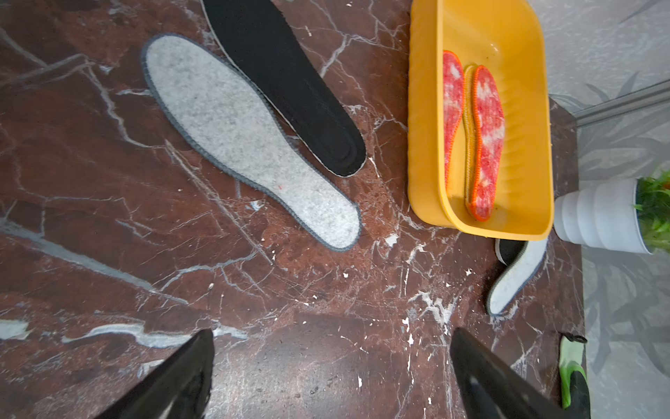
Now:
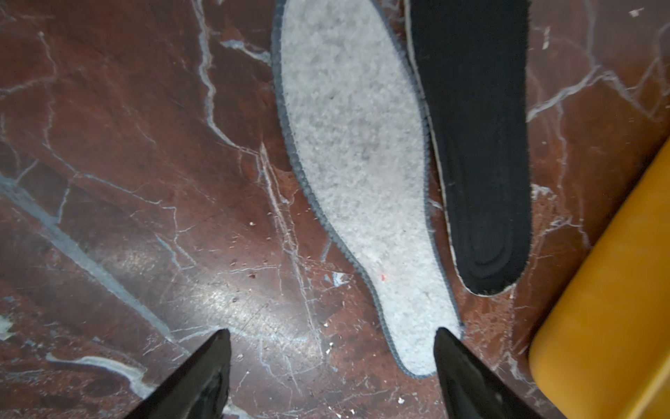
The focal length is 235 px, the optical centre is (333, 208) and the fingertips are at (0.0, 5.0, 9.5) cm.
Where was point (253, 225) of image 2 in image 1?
[181, 191]
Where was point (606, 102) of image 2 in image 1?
[363, 50]
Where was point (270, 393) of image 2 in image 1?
[247, 305]
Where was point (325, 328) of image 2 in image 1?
[263, 242]
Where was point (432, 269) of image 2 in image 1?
[312, 173]
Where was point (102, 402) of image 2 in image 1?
[118, 362]
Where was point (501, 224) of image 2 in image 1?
[339, 132]
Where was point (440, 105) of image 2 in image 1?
[262, 81]
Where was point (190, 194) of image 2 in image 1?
[130, 186]
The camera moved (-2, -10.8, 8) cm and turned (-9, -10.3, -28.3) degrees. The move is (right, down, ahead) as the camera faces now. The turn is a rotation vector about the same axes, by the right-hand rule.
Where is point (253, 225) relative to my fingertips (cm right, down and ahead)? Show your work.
Same point in image 1: (181, 191)
Lens distortion: small
Corrected for the turn = (181, 191) rotated by (9, 10.3, 28.3) degrees = (261, 100)
Shift in y = 100 − 225 = -125 px
Pixels from centre = 100 − 208 = -108 px
Depth = (focal length × move down − pixels from centre × move ahead) / shift = (235 × (-10.8) − (-108) × 8) / (-125) = (-2538 − (-864)) / (-125) = -1674 / (-125) = 13.4 cm
Right of the camera = (x − centre x) × depth / focal length = (253 − 333) × 13.4 / 235 = -4.6 cm
Down from the camera = (y − centre y) × depth / focal length = (225 − 208) × 13.4 / 235 = 1.0 cm
From the fingertips = (right, down, depth) − fingertips = (-4.6, 1.0, 13.4) − (0.0, 5.0, 9.5) = (-4.6, -4.0, 3.9) cm
Between the fingers? no
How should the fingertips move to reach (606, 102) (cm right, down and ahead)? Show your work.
Same point in image 1: (363, 50)
Lens distortion: small, but non-square pixels can throw off triangulation
Depth ≈ 17.9 cm
Right of the camera ≈ 20.9 cm
Down from the camera ≈ -7.5 cm
From the fingertips = (right, down, depth) − fingertips = (20.9, -7.5, 17.9) − (0.0, 5.0, 9.5) = (20.9, -12.5, 8.4) cm
Between the fingers? no
